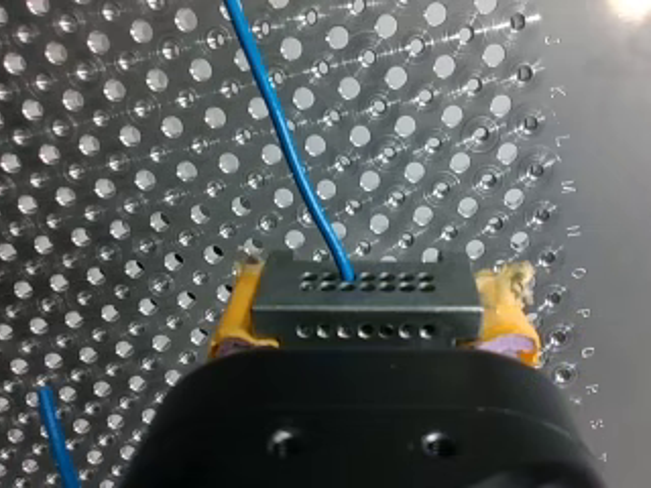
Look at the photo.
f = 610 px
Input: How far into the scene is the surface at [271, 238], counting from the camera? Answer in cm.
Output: About 28.8 cm
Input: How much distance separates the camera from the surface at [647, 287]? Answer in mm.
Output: About 291 mm
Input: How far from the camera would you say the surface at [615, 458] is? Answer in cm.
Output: About 32.3 cm
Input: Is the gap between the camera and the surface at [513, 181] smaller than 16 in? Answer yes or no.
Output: Yes
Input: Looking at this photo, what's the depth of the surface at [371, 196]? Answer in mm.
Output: About 284 mm
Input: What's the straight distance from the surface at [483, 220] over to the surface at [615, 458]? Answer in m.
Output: About 0.155 m
